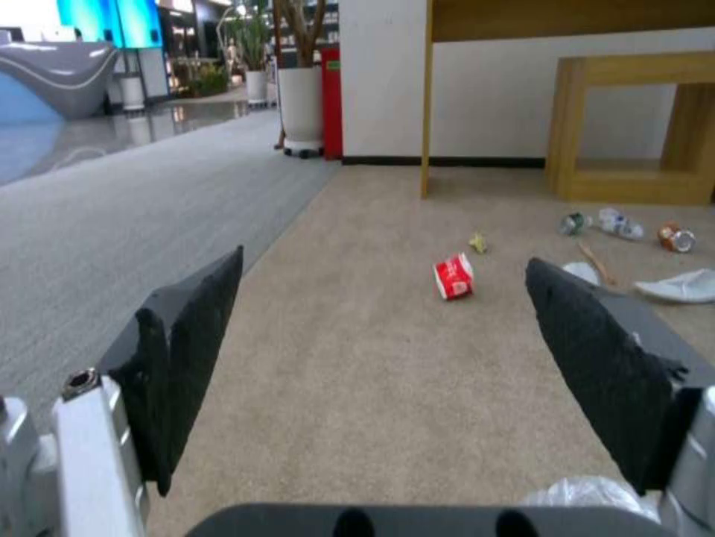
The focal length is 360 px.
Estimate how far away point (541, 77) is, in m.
2.053
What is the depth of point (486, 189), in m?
1.842
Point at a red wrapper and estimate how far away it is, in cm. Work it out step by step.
Pixel: (453, 273)
Endpoints: (436, 282), (472, 270)
Size in the image = sqrt((472 - 436)**2 + (282 - 270)**2) = 38 px
Physical size ~ 10.4 cm
Depth = focal length * physical size / size in the image = 360 * 10.4 / 38 = 98.5 cm
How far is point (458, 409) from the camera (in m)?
0.699
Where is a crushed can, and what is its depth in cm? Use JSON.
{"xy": [676, 239], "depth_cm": 119.4}
